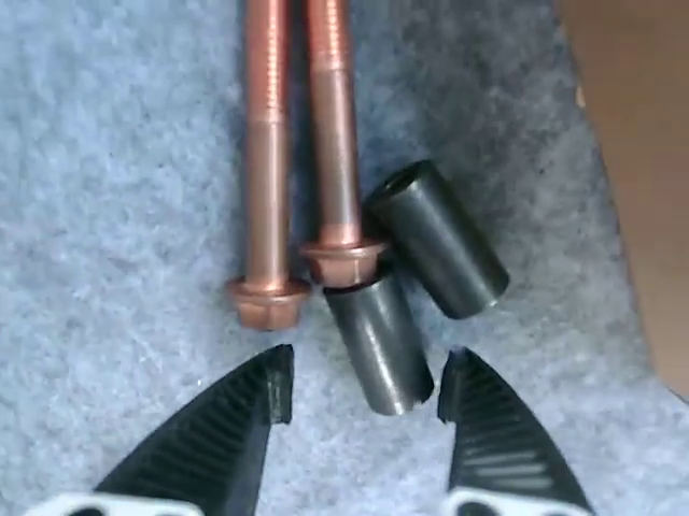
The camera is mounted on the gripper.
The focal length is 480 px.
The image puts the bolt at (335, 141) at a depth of 103 millimetres.
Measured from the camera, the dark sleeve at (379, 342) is 109 millimetres away.
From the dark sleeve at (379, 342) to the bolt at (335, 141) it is 45 millimetres.
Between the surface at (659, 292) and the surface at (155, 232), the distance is 123 millimetres.
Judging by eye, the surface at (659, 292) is 119 millimetres from the camera.
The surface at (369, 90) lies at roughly 109 millimetres from the camera.
